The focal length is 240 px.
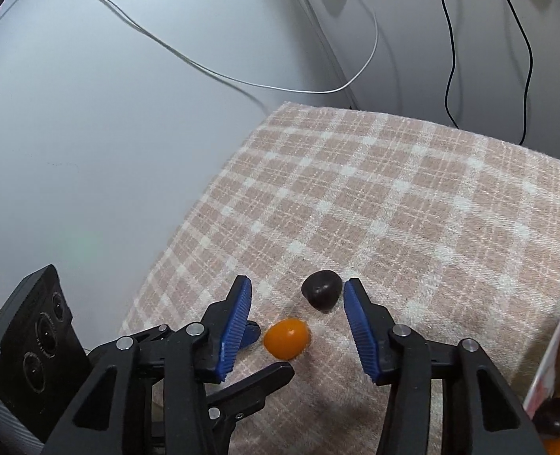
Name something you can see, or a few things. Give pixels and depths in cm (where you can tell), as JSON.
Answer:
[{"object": "small dark fruit", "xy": [321, 289], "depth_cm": 14.0}, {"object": "grey floor", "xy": [75, 129]}]

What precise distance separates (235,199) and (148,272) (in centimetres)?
15.5

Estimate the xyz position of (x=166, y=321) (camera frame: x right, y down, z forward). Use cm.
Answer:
(-11.8, 9.7, 21.7)

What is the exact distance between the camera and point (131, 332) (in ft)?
0.782

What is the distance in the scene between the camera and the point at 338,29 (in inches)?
11.54

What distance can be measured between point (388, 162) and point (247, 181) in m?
0.146

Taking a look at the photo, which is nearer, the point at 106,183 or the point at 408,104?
the point at 106,183

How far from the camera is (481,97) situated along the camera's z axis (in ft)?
0.748

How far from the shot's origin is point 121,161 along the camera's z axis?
0.218 m

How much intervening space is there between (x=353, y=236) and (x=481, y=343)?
4.43 inches

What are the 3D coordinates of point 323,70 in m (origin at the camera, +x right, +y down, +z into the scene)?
(0.072, -0.277, 0.361)

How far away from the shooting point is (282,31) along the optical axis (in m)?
0.281

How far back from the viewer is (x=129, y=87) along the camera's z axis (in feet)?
0.627

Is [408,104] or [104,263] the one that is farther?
[408,104]

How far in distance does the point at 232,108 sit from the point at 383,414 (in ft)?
1.127

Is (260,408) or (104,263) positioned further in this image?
(104,263)

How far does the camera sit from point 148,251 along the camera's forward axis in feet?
0.901

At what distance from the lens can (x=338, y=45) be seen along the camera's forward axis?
0.325 metres
